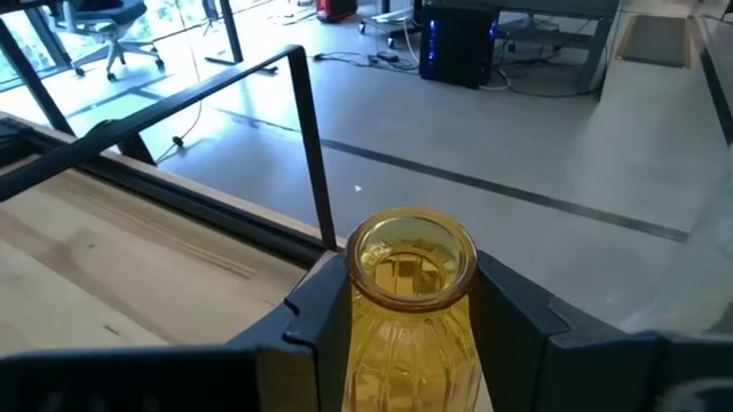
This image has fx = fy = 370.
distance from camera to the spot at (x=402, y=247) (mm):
106
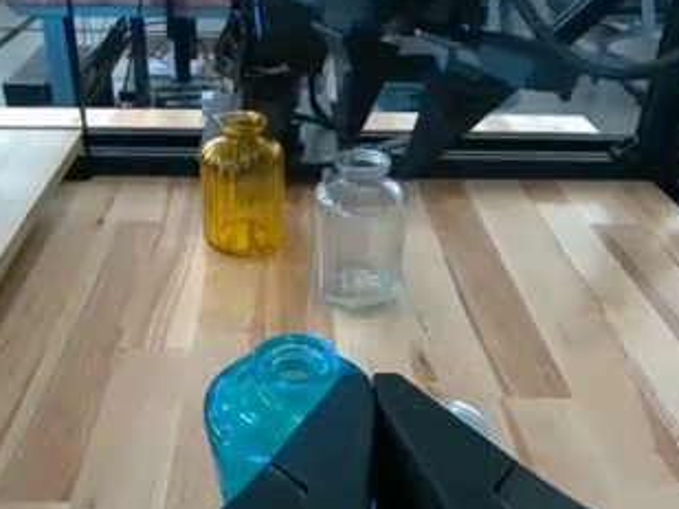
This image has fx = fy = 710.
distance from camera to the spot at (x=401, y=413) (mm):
88
